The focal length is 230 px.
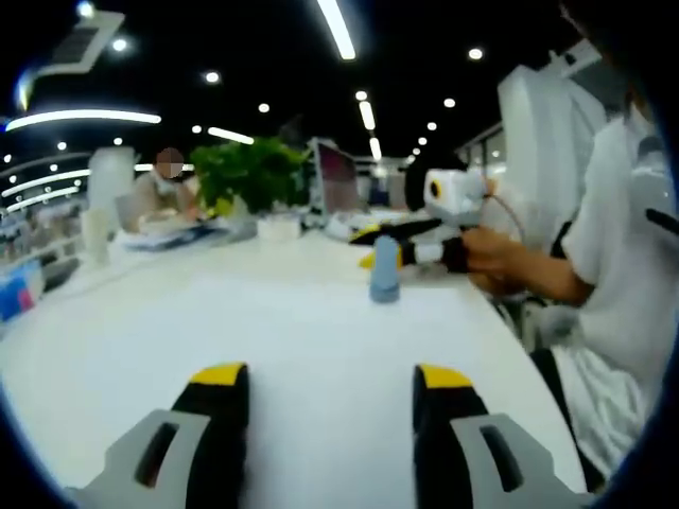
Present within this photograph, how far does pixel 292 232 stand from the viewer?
499mm

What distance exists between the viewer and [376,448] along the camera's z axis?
0.238 ft

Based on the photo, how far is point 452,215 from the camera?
24.4cm

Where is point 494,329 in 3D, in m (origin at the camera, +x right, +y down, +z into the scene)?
(0.133, 0.057, 0.155)

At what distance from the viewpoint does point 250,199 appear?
0.471 metres

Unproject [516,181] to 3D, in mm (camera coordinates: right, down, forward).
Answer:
(2132, -984, 1990)

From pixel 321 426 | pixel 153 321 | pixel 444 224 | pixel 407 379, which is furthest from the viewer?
pixel 444 224

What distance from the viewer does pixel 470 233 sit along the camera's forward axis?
0.253 m

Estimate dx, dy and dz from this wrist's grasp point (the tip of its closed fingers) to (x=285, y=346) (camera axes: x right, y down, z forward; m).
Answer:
(-0.034, 0.006, 0.020)

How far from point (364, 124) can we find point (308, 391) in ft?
18.587

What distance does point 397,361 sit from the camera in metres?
0.131

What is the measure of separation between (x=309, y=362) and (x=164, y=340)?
4.60 inches

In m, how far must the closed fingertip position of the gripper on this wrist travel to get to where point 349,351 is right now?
0.021

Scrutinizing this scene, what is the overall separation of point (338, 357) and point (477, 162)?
617.1cm

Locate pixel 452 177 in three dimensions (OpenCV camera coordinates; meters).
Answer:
(0.134, -0.102, 0.233)

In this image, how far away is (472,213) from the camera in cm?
24.0

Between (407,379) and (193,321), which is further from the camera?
(193,321)

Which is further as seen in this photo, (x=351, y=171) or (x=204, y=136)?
(x=204, y=136)

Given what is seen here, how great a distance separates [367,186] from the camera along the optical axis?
5474mm

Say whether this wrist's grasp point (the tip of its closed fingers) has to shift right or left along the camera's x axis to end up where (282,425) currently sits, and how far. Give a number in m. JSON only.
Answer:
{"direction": "left", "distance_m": 0.024}

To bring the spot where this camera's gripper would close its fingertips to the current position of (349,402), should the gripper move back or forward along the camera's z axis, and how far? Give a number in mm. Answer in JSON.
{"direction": "back", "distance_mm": 24}

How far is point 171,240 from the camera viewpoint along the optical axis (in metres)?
0.425

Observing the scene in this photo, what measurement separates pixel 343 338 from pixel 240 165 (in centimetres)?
44.1

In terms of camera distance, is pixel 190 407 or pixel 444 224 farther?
pixel 444 224

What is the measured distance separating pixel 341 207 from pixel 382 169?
17.223 feet

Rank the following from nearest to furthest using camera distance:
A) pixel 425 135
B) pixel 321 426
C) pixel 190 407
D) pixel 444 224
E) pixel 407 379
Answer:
pixel 190 407
pixel 321 426
pixel 407 379
pixel 444 224
pixel 425 135

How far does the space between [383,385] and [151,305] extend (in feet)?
0.772
